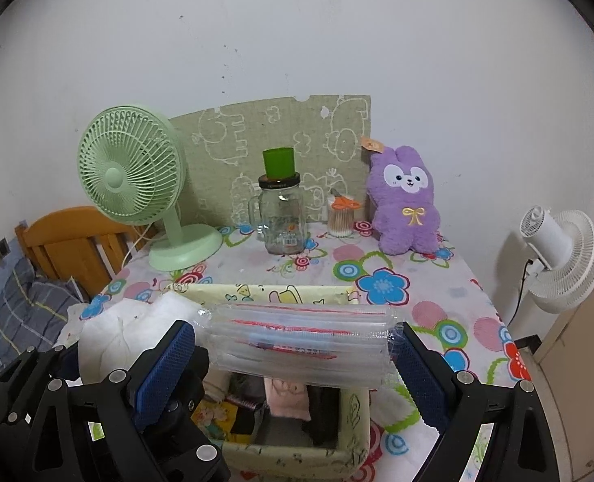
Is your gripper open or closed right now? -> Its jaws are spread apart, with a clear plastic package held between them.
Please identify which of pixel (443, 355) and the purple plush rabbit near (407, 204) is nearest the camera. Reply in plain English. -> Going with pixel (443, 355).
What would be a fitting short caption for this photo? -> Gripper holding a clear plastic package above a box
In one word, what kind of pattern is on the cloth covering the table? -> Floral
